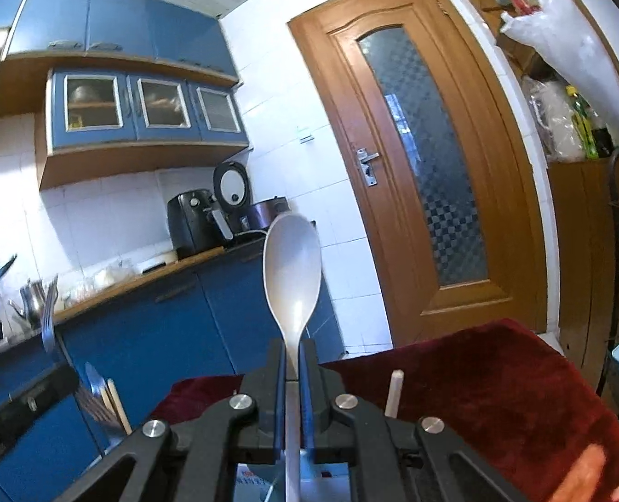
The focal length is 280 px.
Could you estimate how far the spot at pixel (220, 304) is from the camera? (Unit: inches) 34.6 in
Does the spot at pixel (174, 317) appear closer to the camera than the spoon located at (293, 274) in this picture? no
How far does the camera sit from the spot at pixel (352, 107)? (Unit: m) 1.223 m
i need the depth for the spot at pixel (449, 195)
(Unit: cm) 114.3 cm
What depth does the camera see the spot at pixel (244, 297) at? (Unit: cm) 98.3 cm
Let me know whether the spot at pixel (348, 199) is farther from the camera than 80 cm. yes
